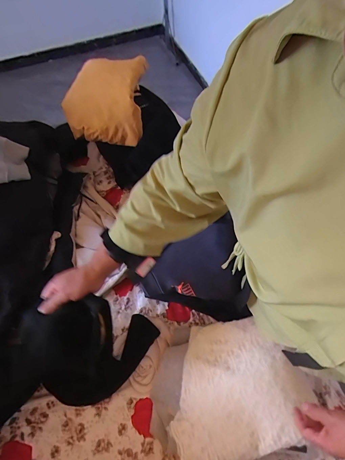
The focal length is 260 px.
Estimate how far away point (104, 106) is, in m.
0.776
